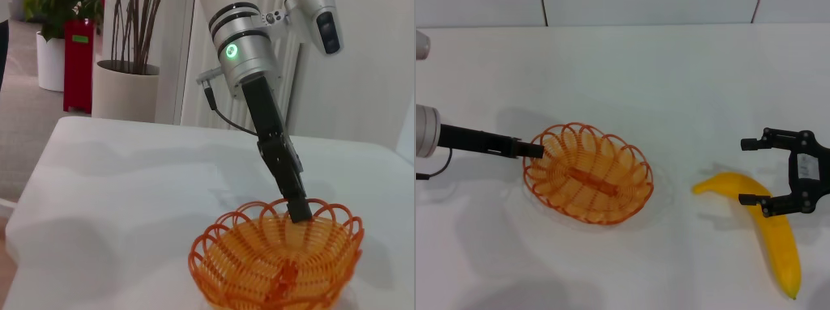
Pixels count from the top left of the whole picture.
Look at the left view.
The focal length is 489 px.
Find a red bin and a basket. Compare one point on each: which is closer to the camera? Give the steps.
Red bin: pixel (78, 60), depth ≈ 330.4 cm
Basket: pixel (271, 281), depth ≈ 41.3 cm
Compare the depths: 41.3 < 330.4
Closer to the camera: basket
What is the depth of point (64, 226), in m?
0.498
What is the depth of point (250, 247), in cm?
44.2
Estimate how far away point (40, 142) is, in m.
2.727
